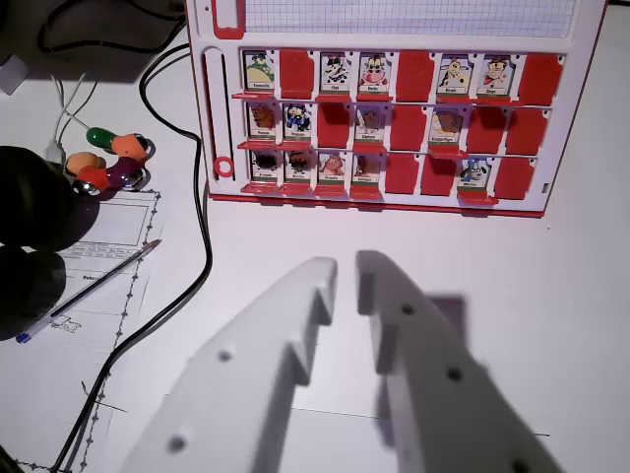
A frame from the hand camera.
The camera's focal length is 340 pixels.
Seen from the camera, of the colourful chunky bead toy @ x=123, y=171 and the white desk @ x=551, y=296 the further one is the colourful chunky bead toy.
Seen from the camera, of the spot at pixel x=594, y=381 and the blue-tipped pen @ x=88, y=290 the further one is the blue-tipped pen @ x=88, y=290.
Seen from the camera, of the spot at pixel x=110, y=70 and the printed paper sheet @ x=108, y=256 the further one is the spot at pixel x=110, y=70.
Seen from the camera, of the spot at pixel x=15, y=99 and the spot at pixel x=112, y=243 the further one is the spot at pixel x=15, y=99.
Along the camera's viewing axis, the spot at pixel x=210, y=101 is 28.8 cm out.
The range from the camera to the red-and-white plastic guessing-game board @ x=394, y=108 is 28.0 cm.
The image puts the spot at pixel x=477, y=152 at a depth of 28.7 cm.
